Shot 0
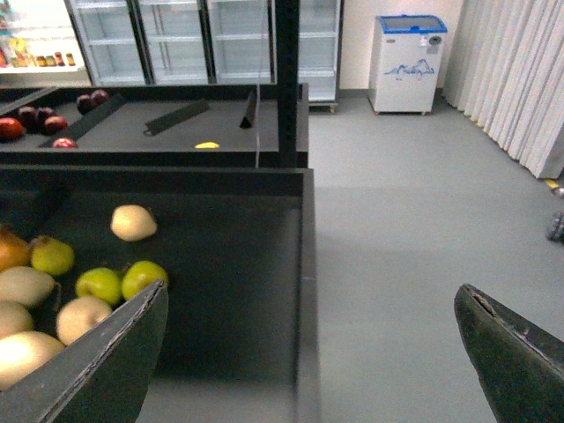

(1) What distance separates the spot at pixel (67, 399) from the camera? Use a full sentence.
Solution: Seen from the camera, the spot at pixel (67, 399) lies at a depth of 2.4 in.
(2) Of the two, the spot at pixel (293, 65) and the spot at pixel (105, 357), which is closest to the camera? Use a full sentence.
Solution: Of the spot at pixel (293, 65) and the spot at pixel (105, 357), nearest the camera position is the spot at pixel (105, 357).
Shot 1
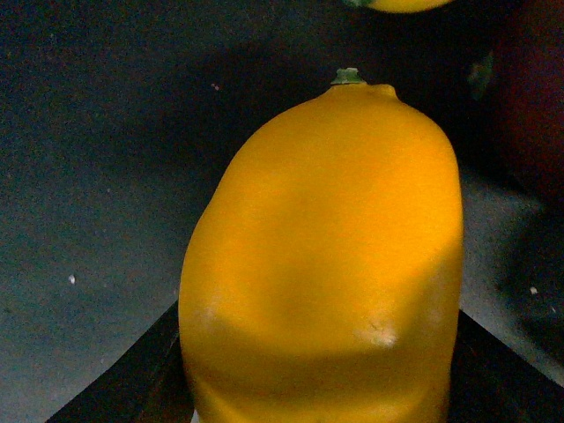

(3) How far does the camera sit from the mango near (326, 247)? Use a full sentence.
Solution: The mango near (326, 247) lies at roughly 2.5 in from the camera.
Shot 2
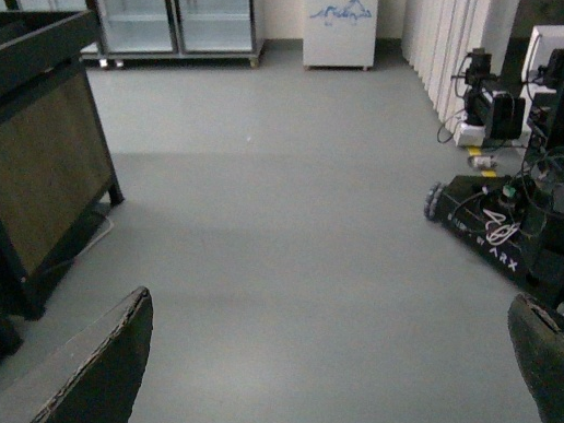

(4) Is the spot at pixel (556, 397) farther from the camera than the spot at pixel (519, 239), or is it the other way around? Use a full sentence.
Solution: Between the spot at pixel (519, 239) and the spot at pixel (556, 397), the one that lies farther from the camera is the spot at pixel (519, 239).
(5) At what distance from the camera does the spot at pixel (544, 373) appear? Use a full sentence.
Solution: From where the picture was taken, the spot at pixel (544, 373) is about 3.4 in away.
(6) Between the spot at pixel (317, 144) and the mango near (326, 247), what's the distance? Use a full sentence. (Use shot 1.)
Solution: From the spot at pixel (317, 144) to the mango near (326, 247) it is 0.8 in.
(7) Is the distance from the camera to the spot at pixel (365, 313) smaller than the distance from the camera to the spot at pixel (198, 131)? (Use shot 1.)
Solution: Yep
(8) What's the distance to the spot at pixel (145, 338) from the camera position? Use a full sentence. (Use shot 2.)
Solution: From the lens, the spot at pixel (145, 338) is about 3.8 in away.
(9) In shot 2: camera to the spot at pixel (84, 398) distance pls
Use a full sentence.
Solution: The spot at pixel (84, 398) is at a depth of 2.9 in.
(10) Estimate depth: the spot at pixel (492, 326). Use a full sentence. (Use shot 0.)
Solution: Measured from the camera, the spot at pixel (492, 326) is 3.2 in away.
